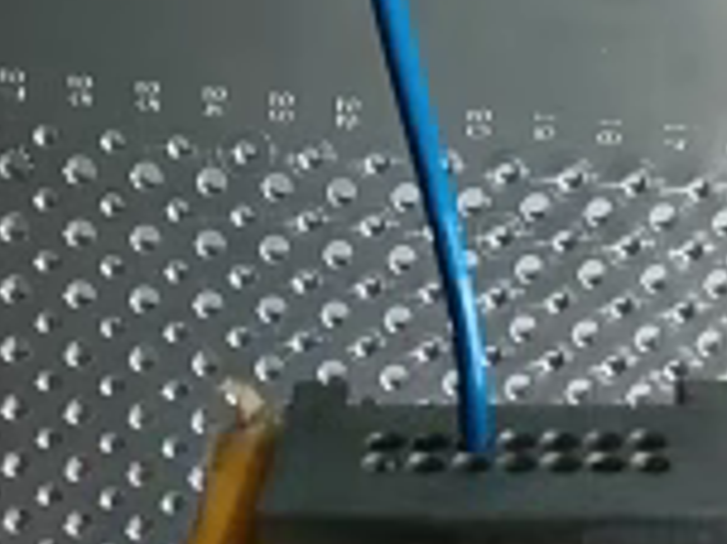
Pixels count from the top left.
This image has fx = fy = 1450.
What's the z-distance of the surface at (74, 238) from the camera? Measure in centimeters. Answer: 46.0
Report the point-to-point distance between the surface at (363, 55) and the surface at (50, 272). Measure in centimeters. Answer: 12.0
Checking: how far is the surface at (74, 238) from the surface at (84, 498)? Measure in centimeters. Answer: 8.9
How far back from the lens is the surface at (50, 272)? Measure in centimeters. Answer: 46.3
